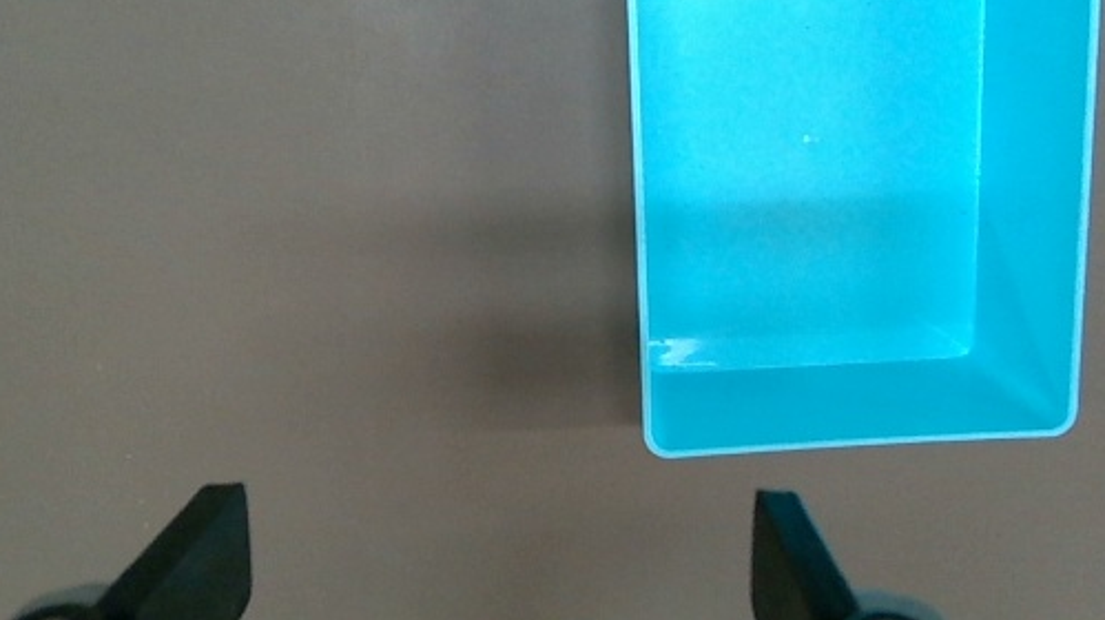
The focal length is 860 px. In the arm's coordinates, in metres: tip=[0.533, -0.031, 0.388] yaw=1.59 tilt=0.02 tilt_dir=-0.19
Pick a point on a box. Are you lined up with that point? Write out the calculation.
Box: pixel (1037, 131)
Spot straight below the gripper: (545, 210)
Offset right in the image ≈ 0.283 m
Offset up in the image ≈ 0.051 m
Image right, in the arm's axes = (cos(yaw), sin(yaw)) = (cos(1.59), sin(1.59)) = (-0.019, 1.000)
Image up, in the arm's axes = (-sin(yaw), cos(yaw)) = (-1.000, -0.019)
Move = offset right * image right + offset up * image up = 0.283 * (-0.019, 1.000) + 0.051 * (-1.000, -0.019) = (-0.056, 0.282) m
Goal = tip + move = (0.533, -0.031) + (-0.056, 0.282) = (0.477, 0.251) m
Length of the move = sqrt((-0.056)^2 + 0.282^2) = 0.288 m
Lined up (within 0.02 m)? 0.288 >= 0.02, so no
